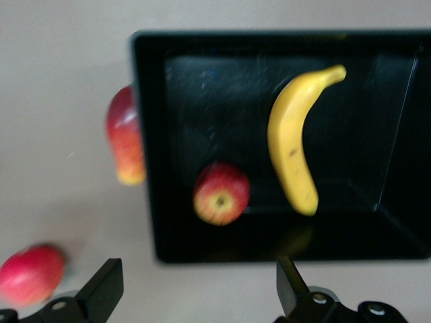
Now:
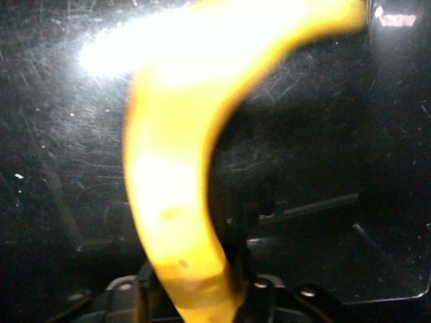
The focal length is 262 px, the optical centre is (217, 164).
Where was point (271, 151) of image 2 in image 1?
[321, 135]
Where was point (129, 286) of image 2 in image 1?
on the gripper
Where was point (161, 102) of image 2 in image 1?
[295, 114]
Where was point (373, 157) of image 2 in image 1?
[362, 142]
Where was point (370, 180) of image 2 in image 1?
[359, 151]
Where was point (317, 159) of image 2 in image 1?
[339, 140]
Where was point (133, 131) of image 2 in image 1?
[283, 122]
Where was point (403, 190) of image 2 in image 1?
[373, 157]
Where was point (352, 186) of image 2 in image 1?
[352, 153]
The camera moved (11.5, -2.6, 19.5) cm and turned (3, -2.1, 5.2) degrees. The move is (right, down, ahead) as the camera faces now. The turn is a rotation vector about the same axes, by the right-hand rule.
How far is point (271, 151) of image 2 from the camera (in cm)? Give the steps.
Same point in image 1: (321, 135)
Lens distortion: small
Without the rotation = (321, 135) rotated by (-3, 2.1, -5.2) degrees = (329, 139)
Parallax in x = 329 - 271 = 58 px
Pixels from centre = 329 - 217 = 112 px
Depth = (focal length * move right - pixels from centre * move ahead) / parallax = (262 * 11.5 - 112 * 19.5) / 58 = (3013 - 2184) / 58 = 829 / 58 = 14.3 cm
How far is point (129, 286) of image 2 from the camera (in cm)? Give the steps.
Same point in image 1: it moves with the camera, so can't triangulate
Depth ~ 11.6 cm
